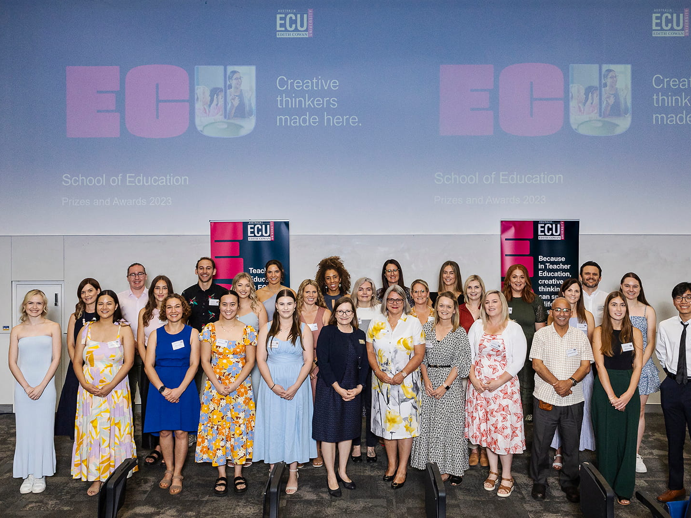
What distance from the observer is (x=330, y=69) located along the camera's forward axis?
647 cm

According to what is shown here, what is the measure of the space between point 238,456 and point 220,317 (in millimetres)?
1106

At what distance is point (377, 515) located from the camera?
3.82 m

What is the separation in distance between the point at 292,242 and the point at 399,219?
131 cm

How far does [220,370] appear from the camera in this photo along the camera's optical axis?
4149mm

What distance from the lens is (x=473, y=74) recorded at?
6367mm

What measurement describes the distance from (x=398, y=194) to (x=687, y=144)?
3.56 meters

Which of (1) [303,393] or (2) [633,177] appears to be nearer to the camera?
(1) [303,393]

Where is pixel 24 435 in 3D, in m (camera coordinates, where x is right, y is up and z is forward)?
(-2.56, -1.41, 4.33)

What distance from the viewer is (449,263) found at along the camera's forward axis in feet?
17.0

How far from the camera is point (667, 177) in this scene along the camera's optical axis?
629 cm

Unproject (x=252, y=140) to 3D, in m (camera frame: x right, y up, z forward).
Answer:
(-1.13, 1.45, 6.50)

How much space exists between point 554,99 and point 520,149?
73cm

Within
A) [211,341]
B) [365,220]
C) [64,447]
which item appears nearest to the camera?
[211,341]

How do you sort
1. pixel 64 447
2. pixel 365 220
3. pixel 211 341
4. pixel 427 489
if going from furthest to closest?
1. pixel 365 220
2. pixel 64 447
3. pixel 211 341
4. pixel 427 489

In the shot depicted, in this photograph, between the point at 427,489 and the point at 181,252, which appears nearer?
the point at 427,489

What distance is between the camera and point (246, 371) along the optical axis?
4141 mm

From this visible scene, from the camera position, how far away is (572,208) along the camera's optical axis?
634 cm

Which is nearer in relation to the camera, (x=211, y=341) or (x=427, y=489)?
(x=427, y=489)

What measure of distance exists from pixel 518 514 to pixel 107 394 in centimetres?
323

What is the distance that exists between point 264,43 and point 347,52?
1.01m

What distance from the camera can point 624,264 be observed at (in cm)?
624

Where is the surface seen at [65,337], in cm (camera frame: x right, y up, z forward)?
(-343, -97, 667)
